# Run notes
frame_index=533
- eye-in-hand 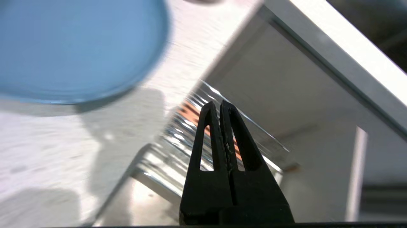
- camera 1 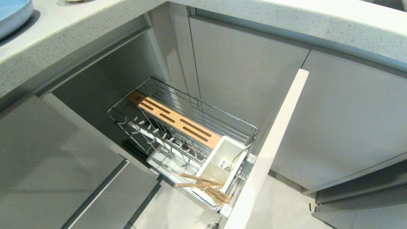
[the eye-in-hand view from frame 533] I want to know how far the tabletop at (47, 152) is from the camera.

158 millimetres

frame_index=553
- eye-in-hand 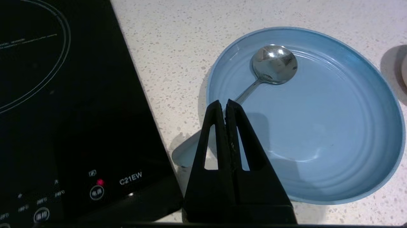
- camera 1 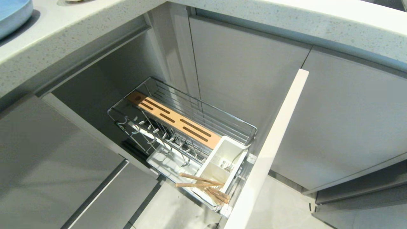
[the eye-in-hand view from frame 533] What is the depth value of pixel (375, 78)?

448 millimetres

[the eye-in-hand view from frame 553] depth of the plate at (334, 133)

203 millimetres

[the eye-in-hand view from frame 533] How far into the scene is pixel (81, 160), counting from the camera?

166 millimetres

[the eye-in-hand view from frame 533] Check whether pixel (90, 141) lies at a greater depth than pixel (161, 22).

No

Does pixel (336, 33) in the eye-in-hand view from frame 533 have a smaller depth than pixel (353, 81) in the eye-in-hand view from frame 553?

No

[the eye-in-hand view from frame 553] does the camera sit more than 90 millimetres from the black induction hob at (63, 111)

Yes

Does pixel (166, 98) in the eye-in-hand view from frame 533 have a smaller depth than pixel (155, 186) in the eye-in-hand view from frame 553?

No

